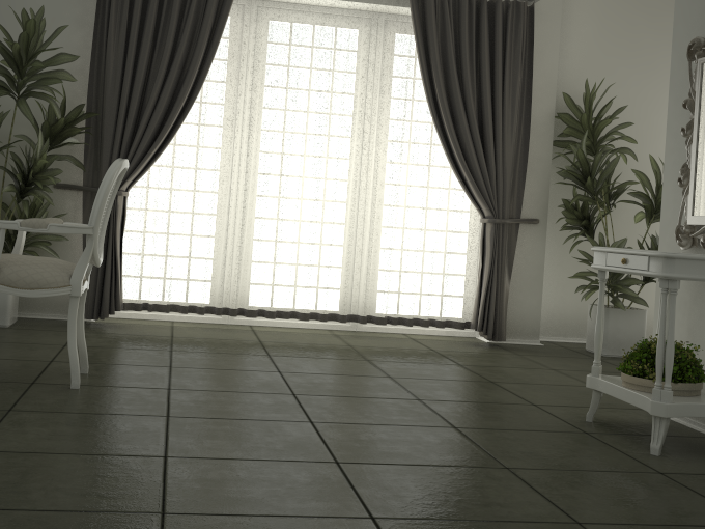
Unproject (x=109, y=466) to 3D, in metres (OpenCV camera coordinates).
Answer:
(-0.78, 0.64, 2.93)

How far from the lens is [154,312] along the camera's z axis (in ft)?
22.6

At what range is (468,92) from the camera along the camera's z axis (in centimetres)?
670

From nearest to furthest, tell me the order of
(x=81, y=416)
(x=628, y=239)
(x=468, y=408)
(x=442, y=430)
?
(x=81, y=416) < (x=442, y=430) < (x=468, y=408) < (x=628, y=239)

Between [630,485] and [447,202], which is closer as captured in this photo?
[630,485]

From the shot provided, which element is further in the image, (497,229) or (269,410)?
(497,229)

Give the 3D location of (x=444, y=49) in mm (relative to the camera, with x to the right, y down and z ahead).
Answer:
(679, -1593, 6726)

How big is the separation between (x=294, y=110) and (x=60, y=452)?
13.3 feet

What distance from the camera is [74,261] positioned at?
652 cm

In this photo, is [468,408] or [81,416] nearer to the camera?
[81,416]

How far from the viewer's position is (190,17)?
633 centimetres

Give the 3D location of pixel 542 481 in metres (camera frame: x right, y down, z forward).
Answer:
(0.64, 0.73, 3.18)

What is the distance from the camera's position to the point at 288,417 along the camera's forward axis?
387 cm

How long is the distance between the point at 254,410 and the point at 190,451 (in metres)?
0.78

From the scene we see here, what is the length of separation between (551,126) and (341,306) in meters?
2.16

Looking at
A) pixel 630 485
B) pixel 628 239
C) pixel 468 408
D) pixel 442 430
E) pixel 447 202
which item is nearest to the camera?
pixel 630 485

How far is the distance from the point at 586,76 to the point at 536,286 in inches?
71.0

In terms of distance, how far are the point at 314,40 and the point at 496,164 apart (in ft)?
5.35

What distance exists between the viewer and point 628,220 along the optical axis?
7621 millimetres

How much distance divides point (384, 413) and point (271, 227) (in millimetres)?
2898

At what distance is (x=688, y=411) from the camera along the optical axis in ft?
12.3

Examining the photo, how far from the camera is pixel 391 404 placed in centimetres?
434

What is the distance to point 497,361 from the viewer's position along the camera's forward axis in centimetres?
609
